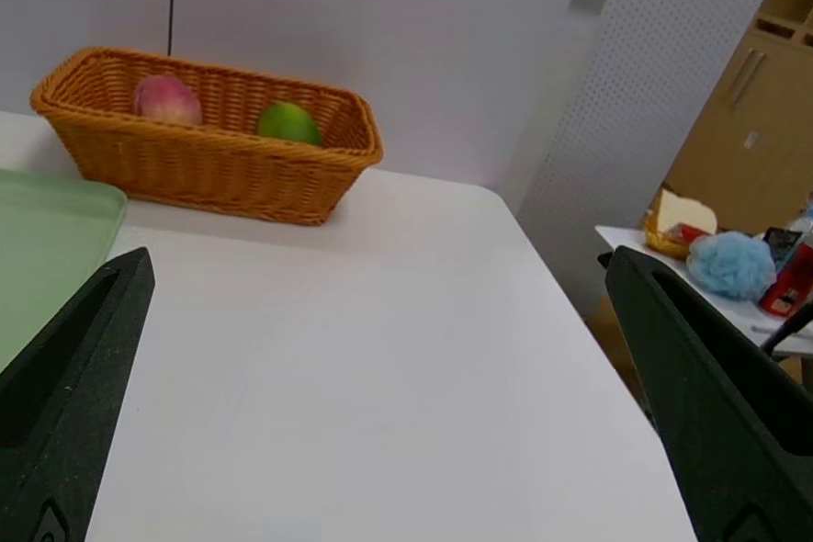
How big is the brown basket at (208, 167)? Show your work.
Real size ≈ 26.5 cm
Edge pixels: (32, 106), (367, 166)
Size in the image = √((367 − 32)² + (166 − 106)²) = 340 px
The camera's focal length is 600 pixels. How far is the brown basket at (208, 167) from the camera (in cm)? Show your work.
Distance from the camera = focal length × real size / size in the image = 600 × 26.5 / 340 = 46.8 cm
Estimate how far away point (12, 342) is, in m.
0.365
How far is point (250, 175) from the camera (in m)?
0.514
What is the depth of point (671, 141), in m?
1.527
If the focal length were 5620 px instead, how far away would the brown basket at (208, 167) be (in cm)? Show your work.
Distance from the camera = focal length × real size / size in the image = 5620 × 26.5 / 340 = 438.0 cm
